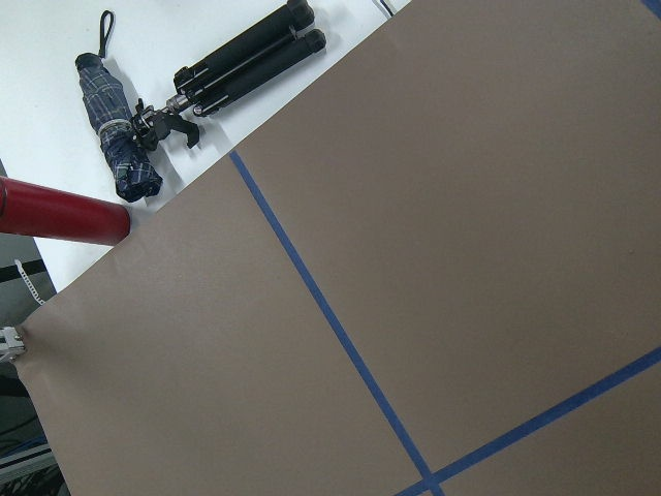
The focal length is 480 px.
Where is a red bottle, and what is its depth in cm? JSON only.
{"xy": [52, 212], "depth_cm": 58.5}
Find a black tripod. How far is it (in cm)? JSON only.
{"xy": [249, 56], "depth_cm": 61.9}
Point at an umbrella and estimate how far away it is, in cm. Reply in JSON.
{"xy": [118, 144], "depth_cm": 66.4}
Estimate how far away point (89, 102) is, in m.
0.691
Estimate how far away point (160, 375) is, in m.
0.555
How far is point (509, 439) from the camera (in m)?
0.430
